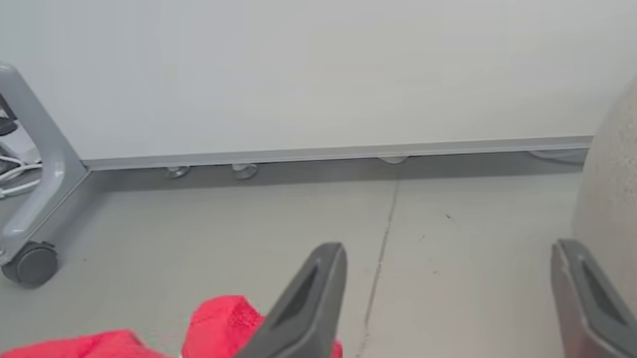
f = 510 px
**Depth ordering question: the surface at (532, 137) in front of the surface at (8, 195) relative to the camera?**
yes

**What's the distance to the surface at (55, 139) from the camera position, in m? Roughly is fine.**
Around 0.85 m.

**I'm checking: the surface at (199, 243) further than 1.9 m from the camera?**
no

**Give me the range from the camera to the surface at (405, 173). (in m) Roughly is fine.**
It's roughly 0.80 m from the lens.

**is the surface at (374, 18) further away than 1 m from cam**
no

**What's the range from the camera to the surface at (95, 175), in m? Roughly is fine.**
Approximately 1.00 m.

